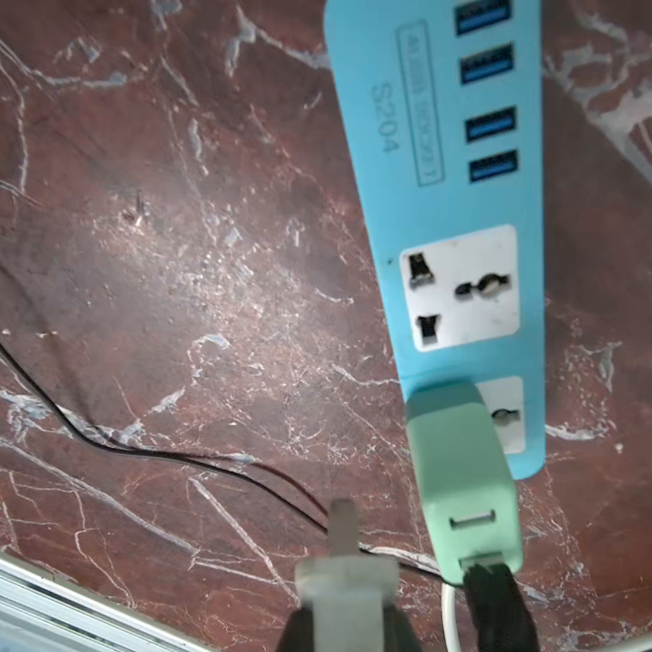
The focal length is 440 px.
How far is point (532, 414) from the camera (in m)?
0.160
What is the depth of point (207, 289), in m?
0.174
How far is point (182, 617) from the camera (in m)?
0.308
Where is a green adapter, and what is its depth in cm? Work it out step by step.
Pixel: (467, 488)
Endpoints: (419, 493), (510, 472)
Size in pixels = sqrt((510 - 419)^2 + (493 - 472)^2) = 93 px
Physical size: about 2.5 cm
Distance = focal length * physical size / size in pixels = 440 * 2.5 / 93 = 11.8 cm
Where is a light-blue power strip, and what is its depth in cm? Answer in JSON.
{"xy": [436, 66], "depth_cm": 10.6}
